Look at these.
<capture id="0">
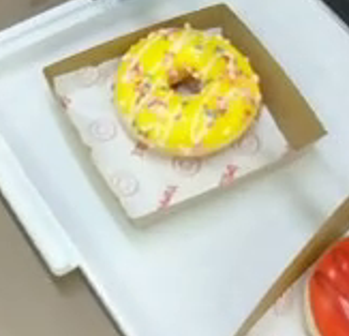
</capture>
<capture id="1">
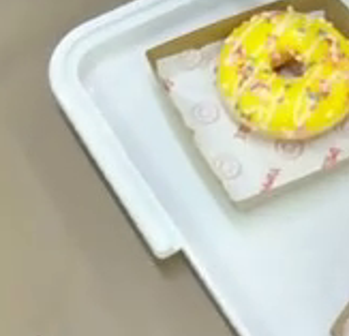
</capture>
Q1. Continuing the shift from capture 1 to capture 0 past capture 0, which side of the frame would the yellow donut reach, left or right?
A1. left

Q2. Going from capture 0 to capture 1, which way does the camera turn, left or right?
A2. left

